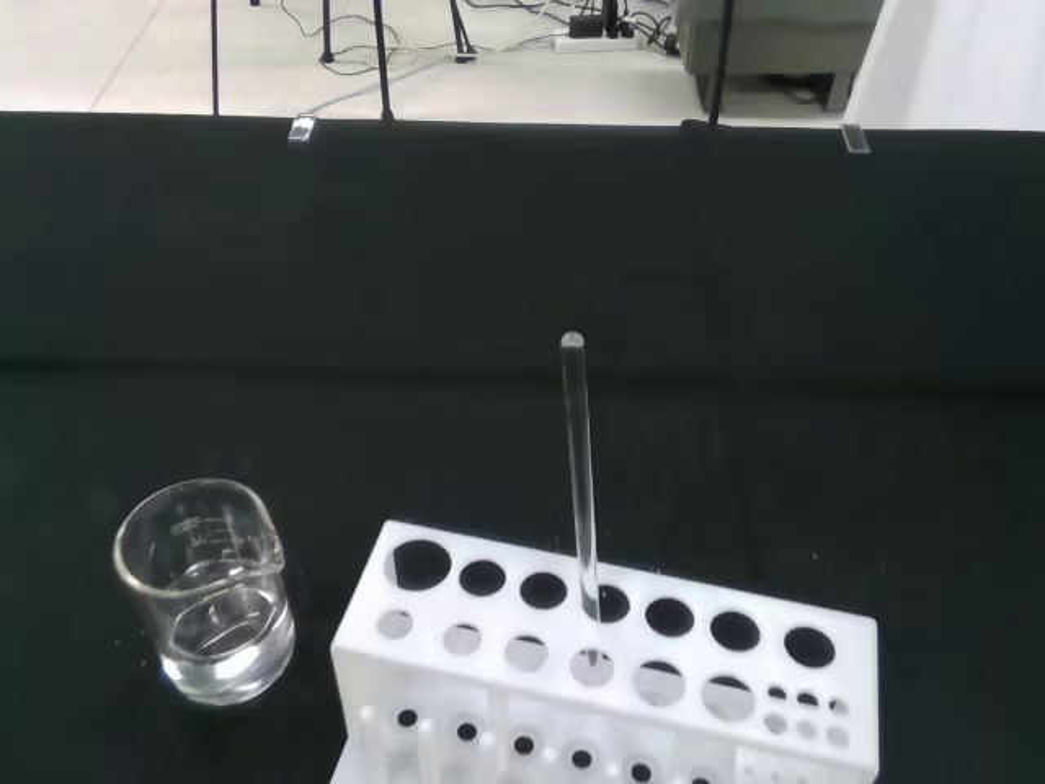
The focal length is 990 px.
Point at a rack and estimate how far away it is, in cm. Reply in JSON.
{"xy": [606, 672], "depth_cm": 42.4}
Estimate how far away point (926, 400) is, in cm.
66.0
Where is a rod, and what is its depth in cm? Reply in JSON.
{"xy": [578, 474], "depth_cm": 37.1}
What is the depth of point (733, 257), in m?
0.771
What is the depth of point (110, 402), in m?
0.651
